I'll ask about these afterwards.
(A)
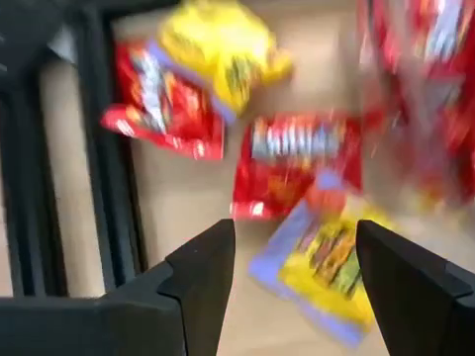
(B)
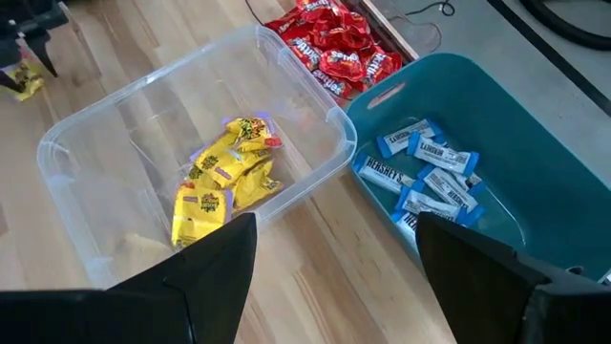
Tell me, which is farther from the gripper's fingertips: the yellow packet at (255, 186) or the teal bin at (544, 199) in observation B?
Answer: teal bin
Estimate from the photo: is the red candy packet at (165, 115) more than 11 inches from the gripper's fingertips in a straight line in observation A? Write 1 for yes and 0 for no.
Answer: 0
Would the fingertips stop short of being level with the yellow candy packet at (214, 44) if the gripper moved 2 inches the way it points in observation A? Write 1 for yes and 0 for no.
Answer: 1
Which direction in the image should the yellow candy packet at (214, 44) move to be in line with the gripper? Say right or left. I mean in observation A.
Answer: right
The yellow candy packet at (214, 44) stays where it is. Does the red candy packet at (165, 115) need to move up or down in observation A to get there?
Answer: up
